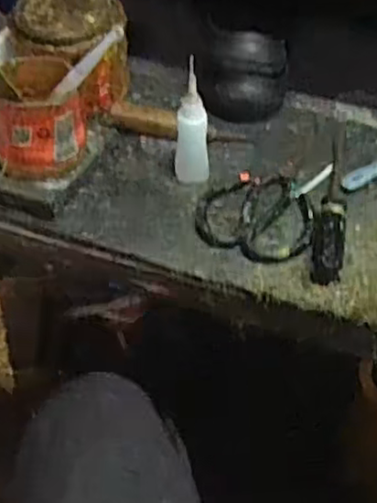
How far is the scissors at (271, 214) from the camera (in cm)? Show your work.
Opposite edges: (197, 233), (332, 163)
Actual size across the line of sight ≈ 13.5 cm
Size in pixels = √((332 - 197)² + (233 - 163)²) = 152 px
Focal length ≈ 680 px
Depth = focal length · actual size / size in pixels = 680 · 13.5 / 152 = 60.4 cm
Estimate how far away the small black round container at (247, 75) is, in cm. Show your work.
Opposite edges: (241, 31), (241, 123)
Actual size across the line of sight ≈ 9.3 cm
Size in pixels = 123 - 31 = 92 px
Depth = focal length · actual size / size in pixels = 680 · 9.3 / 92 = 68.7 cm
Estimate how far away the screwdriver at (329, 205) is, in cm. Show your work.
Opposite edges: (339, 123), (325, 285)
Actual size across the line of sight ≈ 14.5 cm
Size in pixels = √((339 - 325)² + (285 - 123)²) = 163 px
Depth = focal length · actual size / size in pixels = 680 · 14.5 / 163 = 60.5 cm
